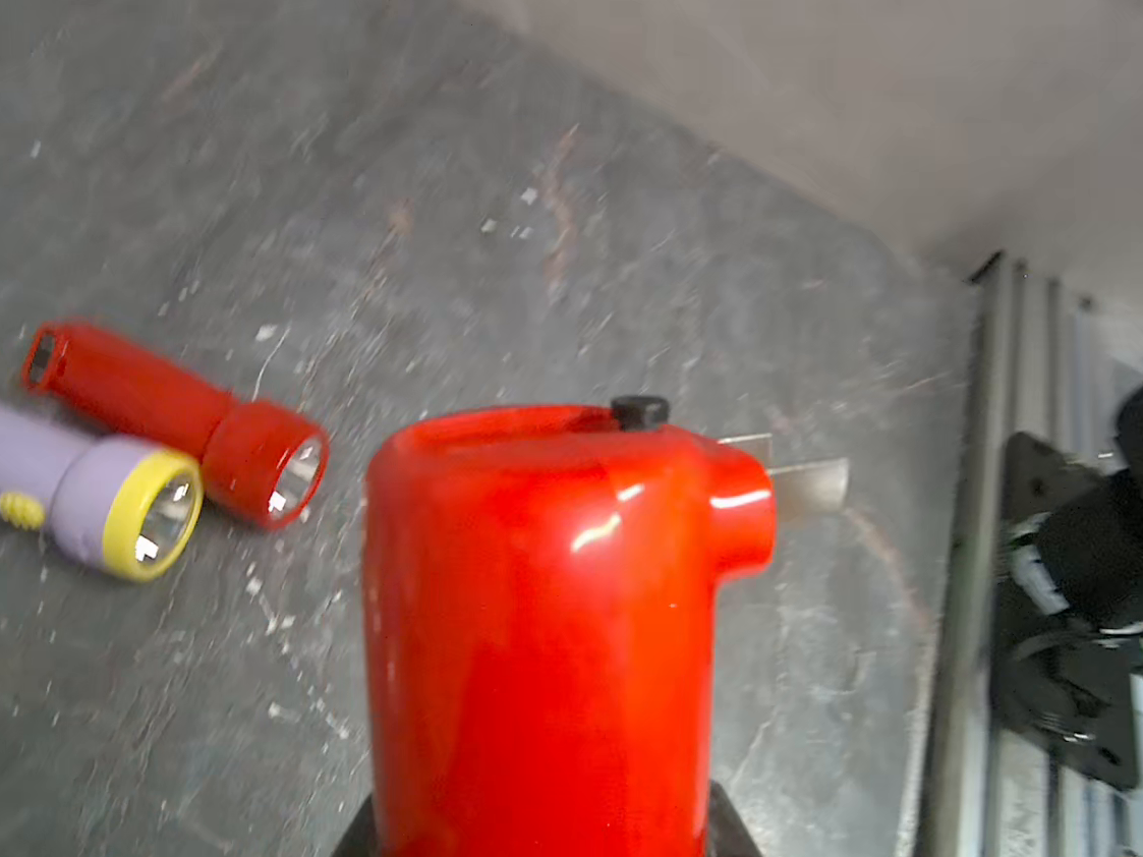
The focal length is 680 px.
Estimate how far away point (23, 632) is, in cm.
25.0
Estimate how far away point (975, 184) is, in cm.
56.5
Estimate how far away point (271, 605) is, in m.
0.277
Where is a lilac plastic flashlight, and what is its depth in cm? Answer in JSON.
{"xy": [107, 492], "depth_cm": 24.3}
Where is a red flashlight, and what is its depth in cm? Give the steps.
Location: (255, 445)
Edges: (25, 360), (318, 486)
Span in the image = √((318 - 25)² + (486 - 360)²) = 319 px
True span ≈ 13.0 cm
Distance from the camera = focal length · true span / span in the image = 680 · 13.0 / 319 = 27.7 cm
